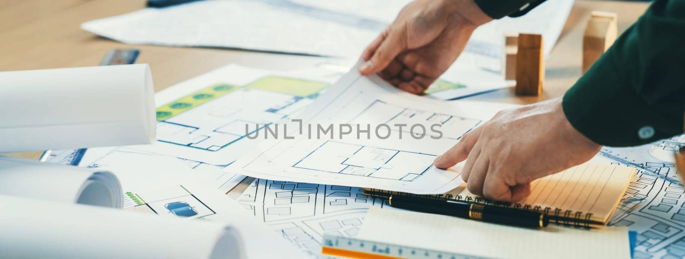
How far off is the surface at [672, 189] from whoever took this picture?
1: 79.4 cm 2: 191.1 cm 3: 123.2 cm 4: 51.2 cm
1
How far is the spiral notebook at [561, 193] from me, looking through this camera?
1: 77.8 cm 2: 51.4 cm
1
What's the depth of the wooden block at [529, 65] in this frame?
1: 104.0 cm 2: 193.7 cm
1
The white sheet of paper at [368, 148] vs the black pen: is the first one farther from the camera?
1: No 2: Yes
2
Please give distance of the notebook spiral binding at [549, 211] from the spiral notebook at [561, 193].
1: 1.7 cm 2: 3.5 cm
2
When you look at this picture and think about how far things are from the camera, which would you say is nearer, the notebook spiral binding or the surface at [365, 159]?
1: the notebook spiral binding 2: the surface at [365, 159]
1
